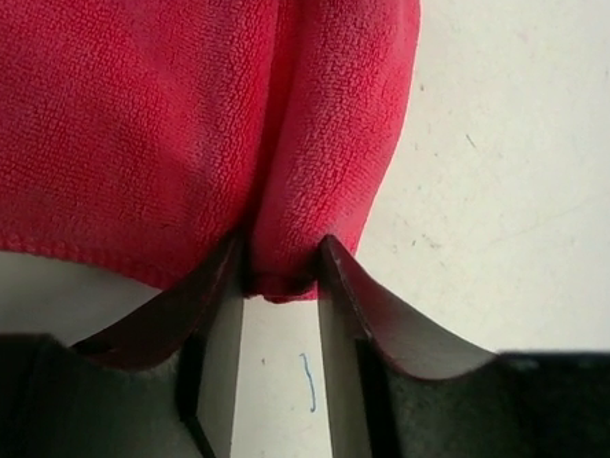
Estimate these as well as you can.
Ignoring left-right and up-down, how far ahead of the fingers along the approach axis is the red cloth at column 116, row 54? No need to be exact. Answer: roughly 0.03 metres
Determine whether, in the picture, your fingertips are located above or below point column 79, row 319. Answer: above
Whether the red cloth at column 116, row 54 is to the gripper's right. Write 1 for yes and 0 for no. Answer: 0
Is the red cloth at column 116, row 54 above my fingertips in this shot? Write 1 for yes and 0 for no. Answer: 1
